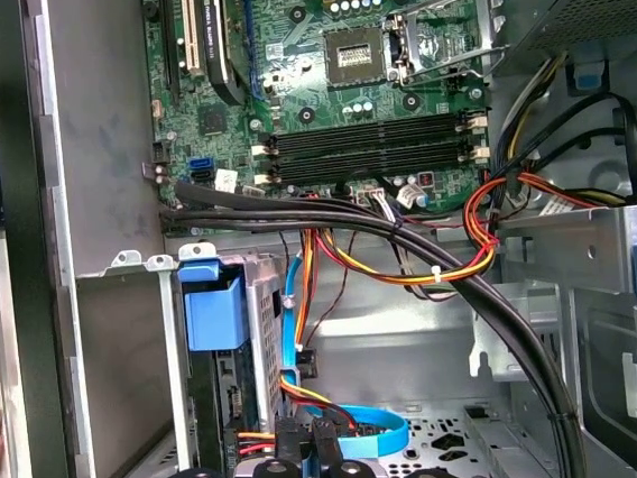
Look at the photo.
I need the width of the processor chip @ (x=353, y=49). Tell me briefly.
The estimated width of the processor chip @ (x=353, y=49) is 4.0 centimeters.
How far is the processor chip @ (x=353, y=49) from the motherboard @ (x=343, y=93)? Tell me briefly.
As the crow flies, the processor chip @ (x=353, y=49) to the motherboard @ (x=343, y=93) is 3.2 centimeters.
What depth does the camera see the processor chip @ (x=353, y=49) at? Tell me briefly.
The depth of the processor chip @ (x=353, y=49) is 31.8 centimeters.
